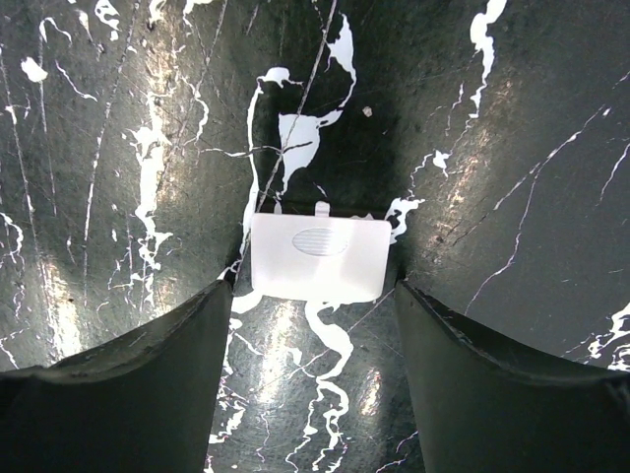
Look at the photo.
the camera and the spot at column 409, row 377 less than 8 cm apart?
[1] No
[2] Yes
1

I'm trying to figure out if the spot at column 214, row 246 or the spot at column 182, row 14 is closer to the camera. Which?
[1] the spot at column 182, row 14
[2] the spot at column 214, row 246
1

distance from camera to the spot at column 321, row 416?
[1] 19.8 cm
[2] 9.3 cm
1

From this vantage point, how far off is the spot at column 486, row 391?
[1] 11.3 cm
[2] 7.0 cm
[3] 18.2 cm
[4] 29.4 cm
2

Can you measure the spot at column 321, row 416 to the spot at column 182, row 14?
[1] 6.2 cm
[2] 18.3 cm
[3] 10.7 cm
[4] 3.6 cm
2

